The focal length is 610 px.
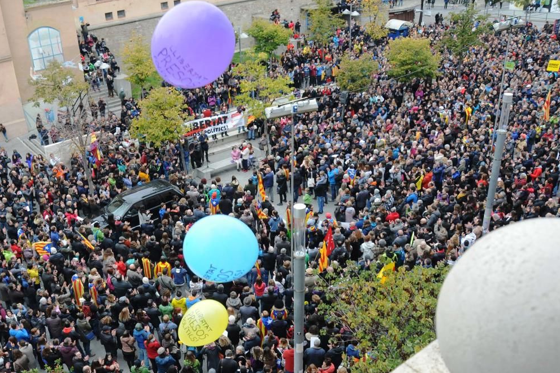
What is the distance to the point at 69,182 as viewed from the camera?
20.2 m

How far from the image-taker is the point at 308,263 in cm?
1498

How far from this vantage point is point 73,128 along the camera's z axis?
2239cm

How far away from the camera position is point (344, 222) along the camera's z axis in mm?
17470

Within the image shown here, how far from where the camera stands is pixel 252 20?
3959 centimetres

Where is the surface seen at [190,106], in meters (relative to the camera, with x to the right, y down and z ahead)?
(-4.09, -3.68, 27.98)

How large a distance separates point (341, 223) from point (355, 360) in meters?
7.32

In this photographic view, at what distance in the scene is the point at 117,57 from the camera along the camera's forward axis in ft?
116

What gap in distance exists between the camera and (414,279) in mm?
10900

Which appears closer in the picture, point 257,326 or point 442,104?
point 257,326

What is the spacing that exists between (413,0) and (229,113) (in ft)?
93.8

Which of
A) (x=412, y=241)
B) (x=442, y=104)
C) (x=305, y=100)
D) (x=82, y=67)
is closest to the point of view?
(x=305, y=100)

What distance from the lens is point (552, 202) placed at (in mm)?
15534

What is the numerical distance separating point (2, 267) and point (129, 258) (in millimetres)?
3130

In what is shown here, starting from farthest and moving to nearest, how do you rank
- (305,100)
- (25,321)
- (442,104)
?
(442,104) > (25,321) > (305,100)

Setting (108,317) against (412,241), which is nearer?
(108,317)

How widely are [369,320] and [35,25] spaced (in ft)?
78.1

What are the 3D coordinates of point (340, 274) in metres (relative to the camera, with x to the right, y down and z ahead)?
(1.24, 1.81, 12.54)

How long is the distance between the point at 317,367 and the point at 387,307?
1.95 m

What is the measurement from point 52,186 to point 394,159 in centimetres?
1132

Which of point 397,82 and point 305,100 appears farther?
point 397,82

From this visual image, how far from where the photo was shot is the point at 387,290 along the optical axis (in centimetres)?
1096

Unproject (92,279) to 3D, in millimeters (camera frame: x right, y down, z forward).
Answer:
(-4354, 2158, 14217)
